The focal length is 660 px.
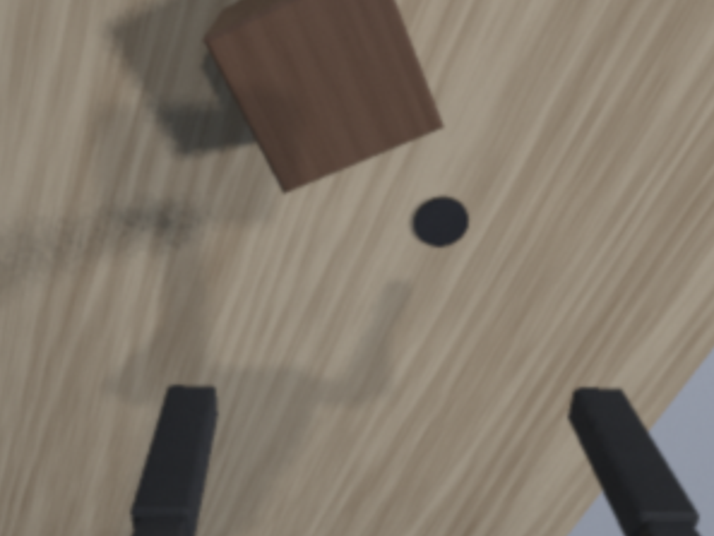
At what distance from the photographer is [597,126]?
8.89 inches

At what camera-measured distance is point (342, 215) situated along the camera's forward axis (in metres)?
0.237

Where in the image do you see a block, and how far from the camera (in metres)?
(323, 68), 0.162 metres

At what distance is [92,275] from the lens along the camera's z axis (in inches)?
9.57

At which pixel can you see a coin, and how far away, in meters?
(441,222), 0.239 meters

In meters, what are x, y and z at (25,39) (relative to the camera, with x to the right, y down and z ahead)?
(-0.106, -0.073, 0.196)

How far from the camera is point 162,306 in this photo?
0.828 ft

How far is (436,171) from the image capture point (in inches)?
9.08

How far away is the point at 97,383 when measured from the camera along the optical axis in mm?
270

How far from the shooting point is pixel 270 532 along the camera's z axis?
0.323 m

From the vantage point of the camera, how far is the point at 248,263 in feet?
0.803
